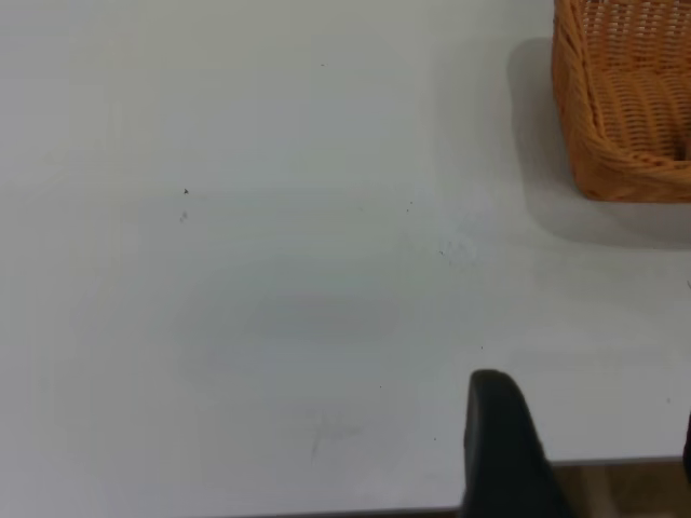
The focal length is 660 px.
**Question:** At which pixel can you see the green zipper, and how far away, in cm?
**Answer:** No green zipper in this image

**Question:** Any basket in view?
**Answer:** Yes

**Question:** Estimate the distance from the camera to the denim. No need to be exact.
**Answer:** Not found

